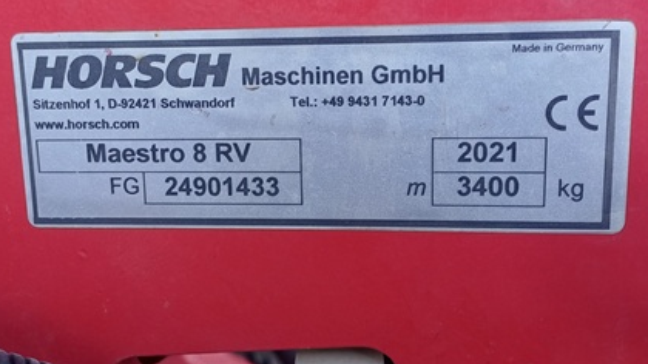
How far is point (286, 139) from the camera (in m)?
0.153
